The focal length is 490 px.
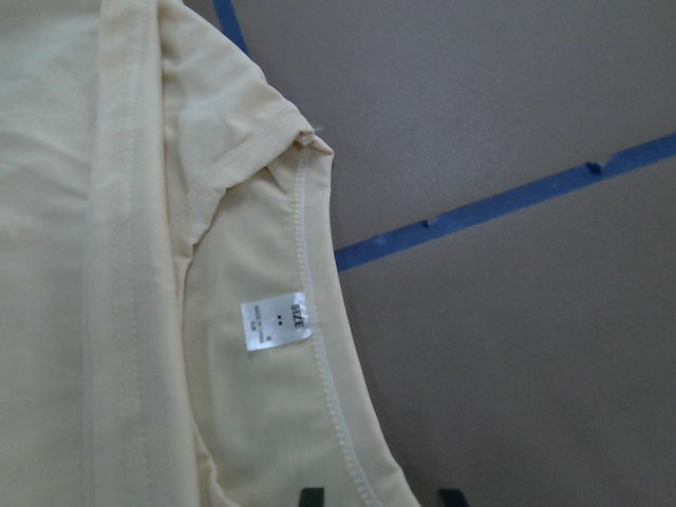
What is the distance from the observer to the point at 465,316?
7.33 inches

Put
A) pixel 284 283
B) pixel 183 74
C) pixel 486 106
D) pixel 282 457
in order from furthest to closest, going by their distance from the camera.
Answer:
1. pixel 183 74
2. pixel 486 106
3. pixel 284 283
4. pixel 282 457

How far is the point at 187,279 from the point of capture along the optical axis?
0.666ft

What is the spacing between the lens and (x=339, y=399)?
0.574ft

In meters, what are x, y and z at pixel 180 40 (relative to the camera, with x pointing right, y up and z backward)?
(-0.084, 0.111, -0.257)

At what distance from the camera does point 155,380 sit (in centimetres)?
18.7

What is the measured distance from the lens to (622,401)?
169 millimetres

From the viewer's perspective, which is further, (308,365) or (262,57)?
(262,57)

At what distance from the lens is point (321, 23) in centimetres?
26.2

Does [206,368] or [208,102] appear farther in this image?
[208,102]

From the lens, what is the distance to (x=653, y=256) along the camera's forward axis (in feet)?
0.624

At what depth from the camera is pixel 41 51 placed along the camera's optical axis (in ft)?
0.856

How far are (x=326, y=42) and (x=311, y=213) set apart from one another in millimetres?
108

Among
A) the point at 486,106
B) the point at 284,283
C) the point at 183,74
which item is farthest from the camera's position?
the point at 183,74

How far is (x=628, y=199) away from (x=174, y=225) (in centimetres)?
19.1

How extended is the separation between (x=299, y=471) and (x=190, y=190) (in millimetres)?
126

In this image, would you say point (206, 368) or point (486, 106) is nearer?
point (206, 368)

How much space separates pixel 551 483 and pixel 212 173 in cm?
17.8

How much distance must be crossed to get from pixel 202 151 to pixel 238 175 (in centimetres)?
2.6

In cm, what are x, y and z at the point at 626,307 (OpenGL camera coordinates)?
(10.8, -2.1, -18.3)

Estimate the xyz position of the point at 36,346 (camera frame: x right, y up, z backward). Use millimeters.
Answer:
(-127, -40, -205)

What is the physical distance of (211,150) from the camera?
0.224 m

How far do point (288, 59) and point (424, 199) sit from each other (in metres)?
0.110
